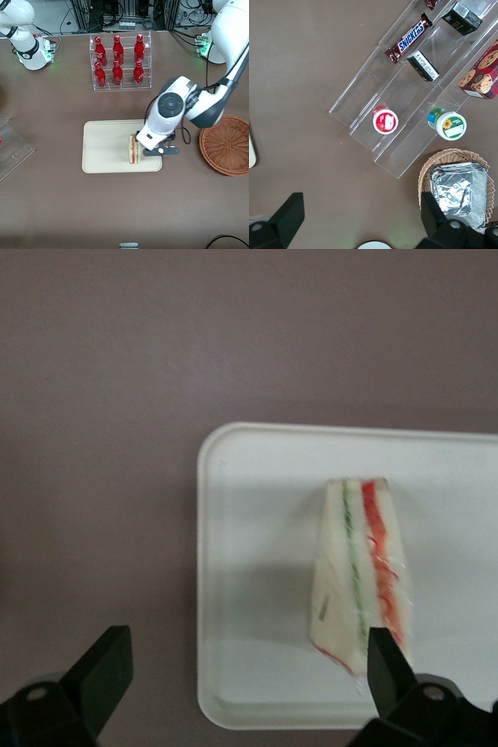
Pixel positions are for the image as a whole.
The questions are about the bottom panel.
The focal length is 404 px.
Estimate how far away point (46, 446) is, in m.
0.312
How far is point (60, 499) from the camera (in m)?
0.320
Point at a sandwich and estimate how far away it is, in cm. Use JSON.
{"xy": [358, 565], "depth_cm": 27.9}
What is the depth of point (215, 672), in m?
0.352
